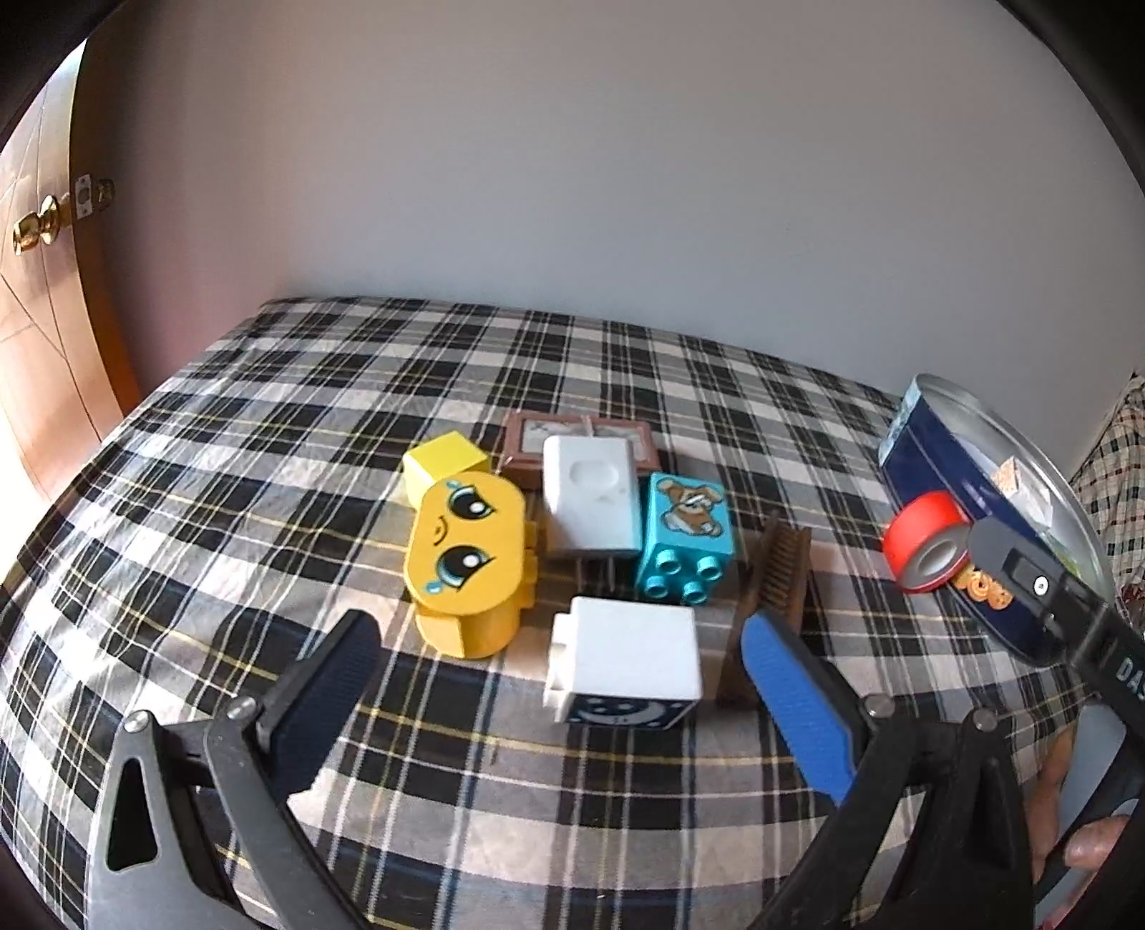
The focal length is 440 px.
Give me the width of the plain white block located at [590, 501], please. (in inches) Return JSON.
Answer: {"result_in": 1.5}
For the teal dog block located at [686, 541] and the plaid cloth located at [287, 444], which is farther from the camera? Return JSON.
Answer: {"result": "plaid cloth"}
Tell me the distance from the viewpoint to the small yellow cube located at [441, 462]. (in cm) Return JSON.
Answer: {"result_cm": 17.1}
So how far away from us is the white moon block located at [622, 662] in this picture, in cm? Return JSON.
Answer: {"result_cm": 11.5}
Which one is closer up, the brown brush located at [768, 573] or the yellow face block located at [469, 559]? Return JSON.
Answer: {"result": "yellow face block"}
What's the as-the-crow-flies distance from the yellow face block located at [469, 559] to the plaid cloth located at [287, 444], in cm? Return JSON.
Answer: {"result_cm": 15.2}
